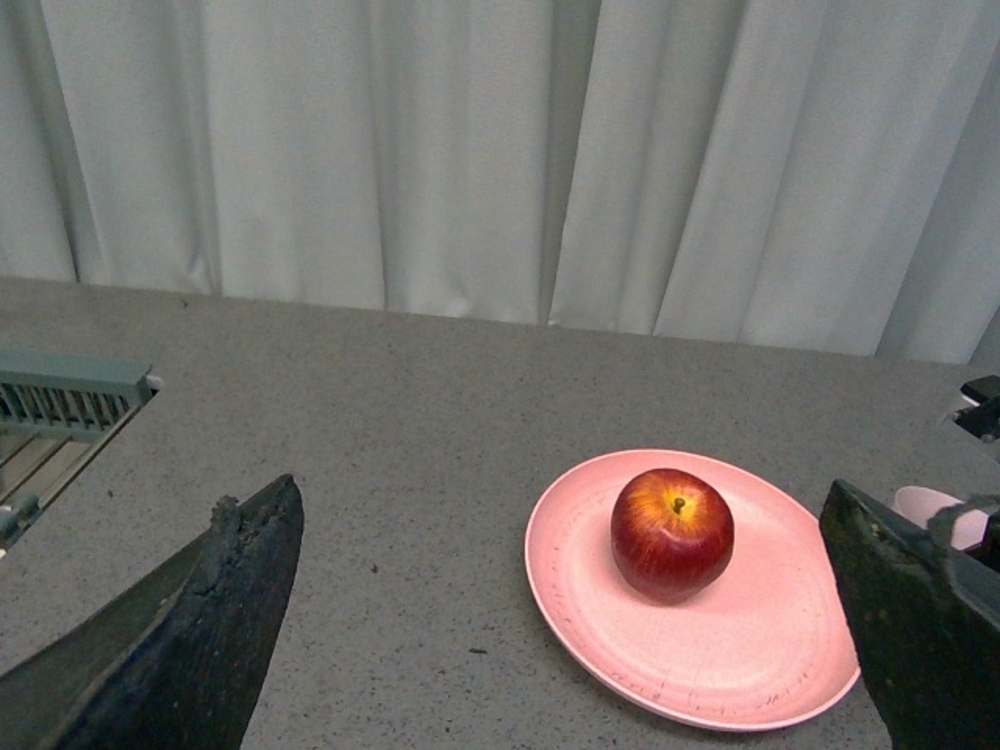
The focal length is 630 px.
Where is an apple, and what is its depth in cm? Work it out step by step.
Pixel: (672, 522)
Edges: (672, 469), (672, 602)
Size in pixels = 602 - 469 = 133 px
True size ≈ 8.5 cm
Depth = focal length * true size / size in pixels = 630 * 8.5 / 133 = 40.3 cm
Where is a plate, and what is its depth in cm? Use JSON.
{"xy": [755, 655], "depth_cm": 38.9}
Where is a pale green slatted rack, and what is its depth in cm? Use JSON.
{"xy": [64, 402], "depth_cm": 63.8}
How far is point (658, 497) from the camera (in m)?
0.403
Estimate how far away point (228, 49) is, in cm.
61.7
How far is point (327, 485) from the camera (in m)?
0.505
